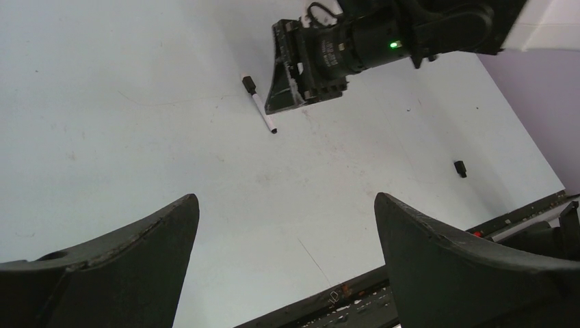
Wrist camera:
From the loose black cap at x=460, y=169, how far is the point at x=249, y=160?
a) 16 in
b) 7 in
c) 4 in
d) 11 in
a
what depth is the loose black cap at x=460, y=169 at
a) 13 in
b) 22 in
b
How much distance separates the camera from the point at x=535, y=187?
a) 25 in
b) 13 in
a
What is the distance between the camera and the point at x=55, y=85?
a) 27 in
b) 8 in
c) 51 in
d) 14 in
d
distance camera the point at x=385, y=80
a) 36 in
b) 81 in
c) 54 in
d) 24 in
d
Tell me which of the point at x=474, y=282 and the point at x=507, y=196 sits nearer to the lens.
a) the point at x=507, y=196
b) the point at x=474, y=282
b
